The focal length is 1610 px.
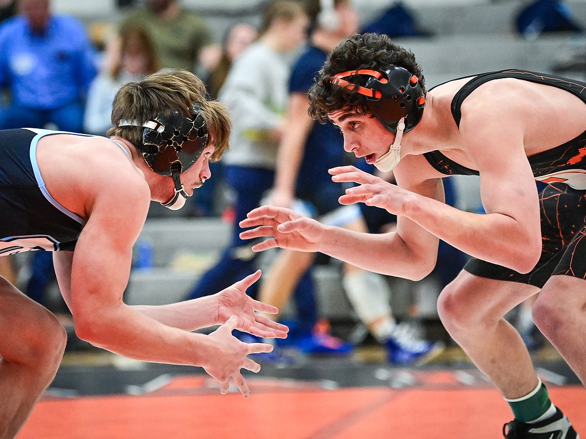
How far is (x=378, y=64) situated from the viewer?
5492 millimetres

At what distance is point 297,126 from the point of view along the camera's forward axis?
10812 millimetres

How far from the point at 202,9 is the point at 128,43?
20.9 ft

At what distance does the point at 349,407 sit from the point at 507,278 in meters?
2.39

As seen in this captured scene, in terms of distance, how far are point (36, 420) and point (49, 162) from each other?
3290 mm

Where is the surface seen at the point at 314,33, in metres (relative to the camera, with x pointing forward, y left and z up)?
(10.89, -0.15, 1.26)

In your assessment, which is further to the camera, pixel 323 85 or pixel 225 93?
pixel 225 93

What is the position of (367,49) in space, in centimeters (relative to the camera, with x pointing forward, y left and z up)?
(554, -25, 59)

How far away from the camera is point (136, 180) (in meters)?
4.59

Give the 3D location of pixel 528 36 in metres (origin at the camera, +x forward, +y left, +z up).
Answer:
(17.14, -2.51, 1.94)

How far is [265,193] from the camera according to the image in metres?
11.5

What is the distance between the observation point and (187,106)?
5.01 meters

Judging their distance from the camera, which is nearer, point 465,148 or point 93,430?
point 465,148

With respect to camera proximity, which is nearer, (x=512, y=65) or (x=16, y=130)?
(x=16, y=130)

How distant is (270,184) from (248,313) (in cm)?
601

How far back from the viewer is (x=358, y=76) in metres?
5.48

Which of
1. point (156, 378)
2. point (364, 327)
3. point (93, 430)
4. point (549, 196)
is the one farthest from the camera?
point (364, 327)

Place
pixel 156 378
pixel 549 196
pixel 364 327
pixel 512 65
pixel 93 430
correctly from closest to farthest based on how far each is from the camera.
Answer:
pixel 549 196 < pixel 93 430 < pixel 156 378 < pixel 364 327 < pixel 512 65

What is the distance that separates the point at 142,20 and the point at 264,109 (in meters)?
3.58

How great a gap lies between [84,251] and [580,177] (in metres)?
2.16

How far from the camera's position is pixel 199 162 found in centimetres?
513

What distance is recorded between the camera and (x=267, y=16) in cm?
1170

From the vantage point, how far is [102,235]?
4453mm
